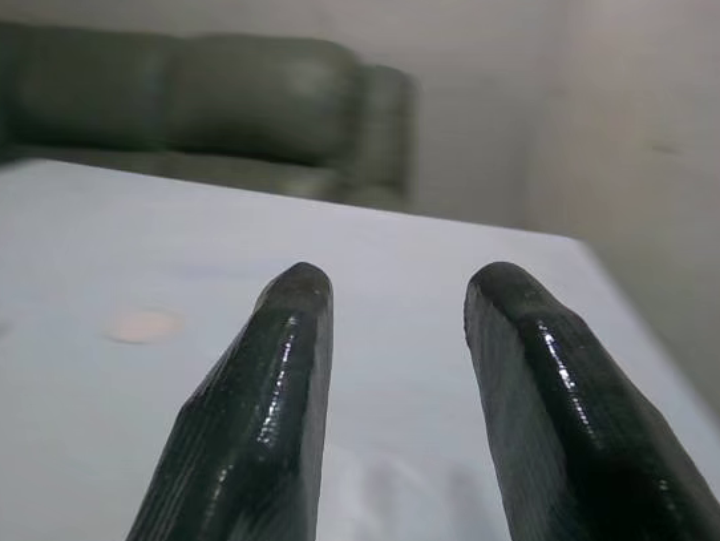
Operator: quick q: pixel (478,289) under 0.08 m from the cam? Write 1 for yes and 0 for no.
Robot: 0
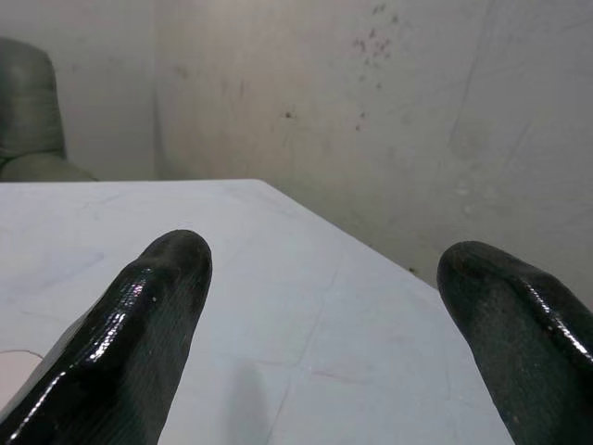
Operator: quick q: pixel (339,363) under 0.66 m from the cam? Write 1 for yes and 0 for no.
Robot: 1
